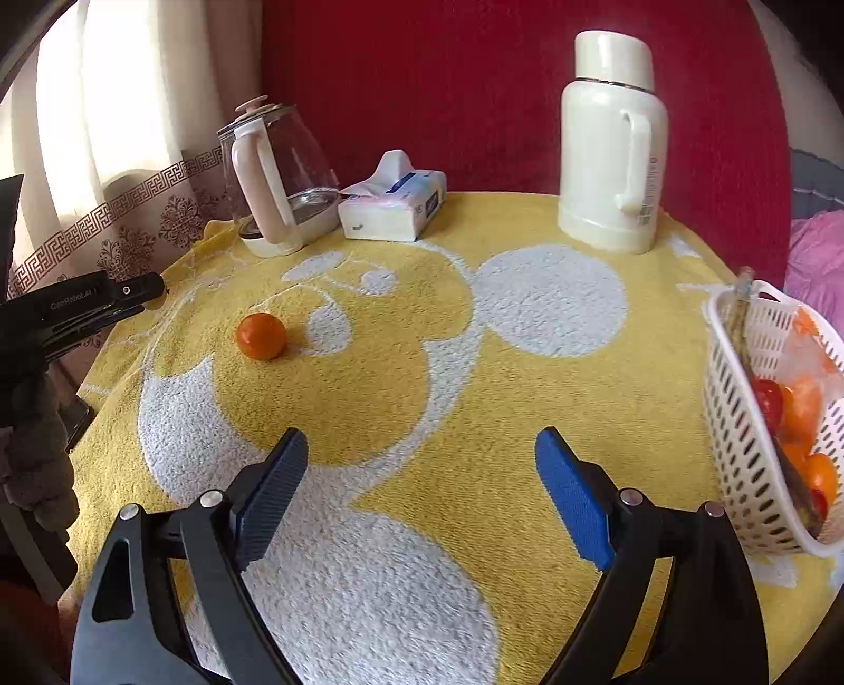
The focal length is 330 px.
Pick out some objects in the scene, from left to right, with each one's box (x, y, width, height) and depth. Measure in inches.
1. glass kettle: [217, 95, 123, 162]; 12.3 in
2. orange fruit: [235, 312, 52, 48]; 8.7 in
3. tissue pack: [339, 150, 107, 92]; 12.4 in
4. white thermos: [558, 31, 110, 222]; 8.5 in

